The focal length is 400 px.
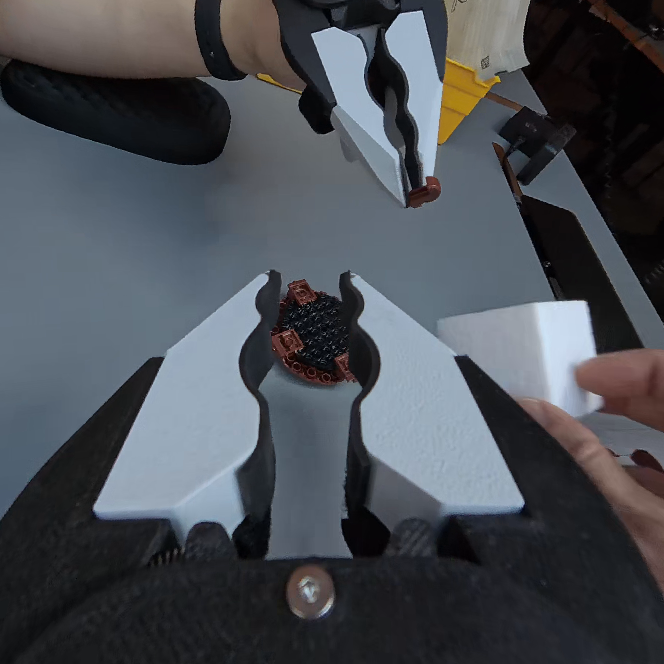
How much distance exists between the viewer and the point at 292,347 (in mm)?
279

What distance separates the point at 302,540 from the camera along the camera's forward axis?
0.24 meters

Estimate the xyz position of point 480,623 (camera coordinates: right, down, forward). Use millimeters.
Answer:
(17, 34, 50)

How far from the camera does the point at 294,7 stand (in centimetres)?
20.2

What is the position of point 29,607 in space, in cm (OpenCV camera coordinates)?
(-4.0, 3.6, 5.3)

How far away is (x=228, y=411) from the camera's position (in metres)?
0.08

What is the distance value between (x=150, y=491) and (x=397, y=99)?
0.769 feet

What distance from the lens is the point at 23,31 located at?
28.3cm

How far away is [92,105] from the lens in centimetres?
32.3

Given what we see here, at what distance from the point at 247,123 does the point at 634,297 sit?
528 millimetres

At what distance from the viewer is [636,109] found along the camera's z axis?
1.97 metres

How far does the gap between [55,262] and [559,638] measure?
31.5 centimetres

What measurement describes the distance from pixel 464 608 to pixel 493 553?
1.2 centimetres

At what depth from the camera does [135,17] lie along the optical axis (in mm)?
281

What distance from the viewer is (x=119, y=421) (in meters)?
0.08

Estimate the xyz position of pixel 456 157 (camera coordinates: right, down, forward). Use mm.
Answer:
(172, -246, 557)

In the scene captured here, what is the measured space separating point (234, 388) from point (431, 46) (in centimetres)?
22.3
